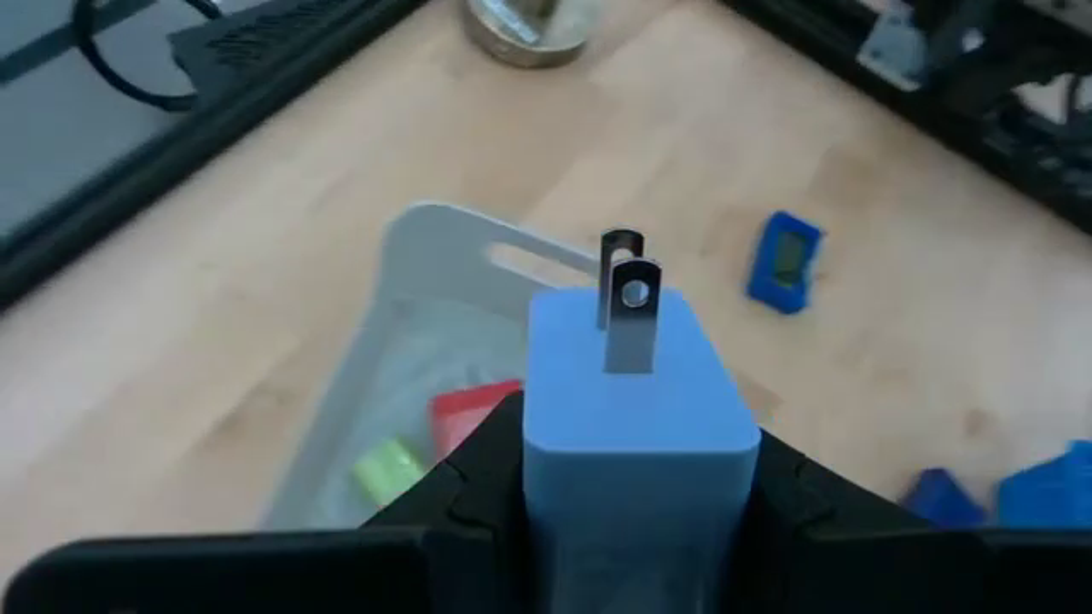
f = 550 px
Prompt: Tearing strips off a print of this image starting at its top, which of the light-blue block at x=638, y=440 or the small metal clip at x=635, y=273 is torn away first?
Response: the small metal clip

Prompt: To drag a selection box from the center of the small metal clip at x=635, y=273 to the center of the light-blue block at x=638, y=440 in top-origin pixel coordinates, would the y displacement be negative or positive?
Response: positive

